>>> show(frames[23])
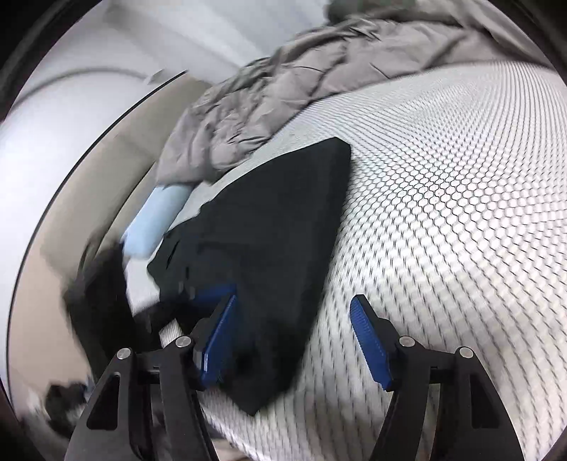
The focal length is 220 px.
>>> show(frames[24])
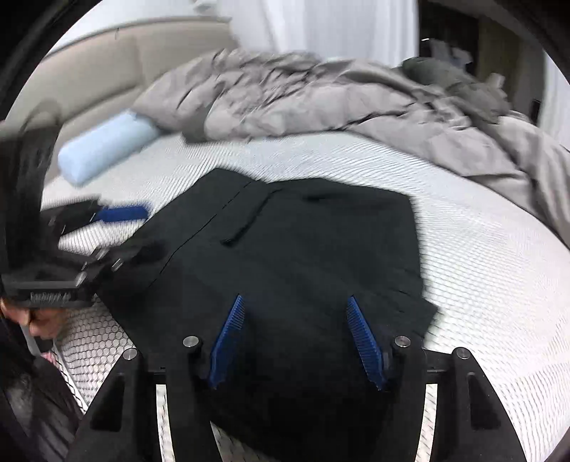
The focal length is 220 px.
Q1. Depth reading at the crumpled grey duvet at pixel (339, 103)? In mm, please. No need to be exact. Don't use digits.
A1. five hundred sixty-three millimetres

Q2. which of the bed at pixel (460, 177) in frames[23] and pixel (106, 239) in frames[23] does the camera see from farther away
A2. pixel (106, 239) in frames[23]

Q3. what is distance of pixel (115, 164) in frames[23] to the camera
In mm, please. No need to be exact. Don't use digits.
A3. one thousand thirty-three millimetres

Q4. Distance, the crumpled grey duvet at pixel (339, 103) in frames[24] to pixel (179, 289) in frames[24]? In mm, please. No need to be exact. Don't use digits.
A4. six hundred sixty-two millimetres

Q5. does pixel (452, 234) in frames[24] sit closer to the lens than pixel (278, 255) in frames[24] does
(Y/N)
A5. N

